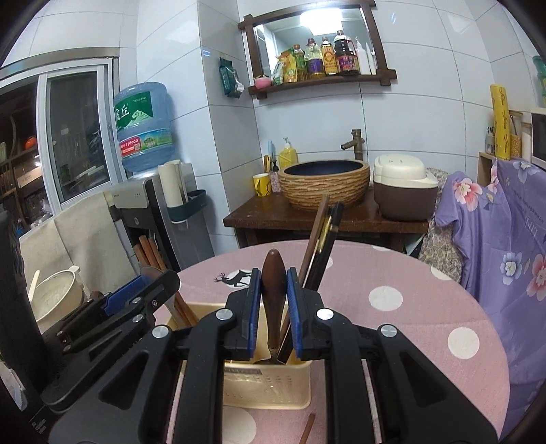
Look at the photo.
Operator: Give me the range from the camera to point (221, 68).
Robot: 751 mm.
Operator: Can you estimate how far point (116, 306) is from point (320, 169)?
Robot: 976 mm.
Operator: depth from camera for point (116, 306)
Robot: 127 mm.
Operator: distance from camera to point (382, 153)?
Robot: 927 mm.
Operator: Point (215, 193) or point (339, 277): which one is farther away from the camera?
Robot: Point (215, 193).
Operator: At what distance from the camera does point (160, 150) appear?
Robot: 753 mm.
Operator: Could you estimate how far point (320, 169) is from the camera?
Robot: 977 mm.
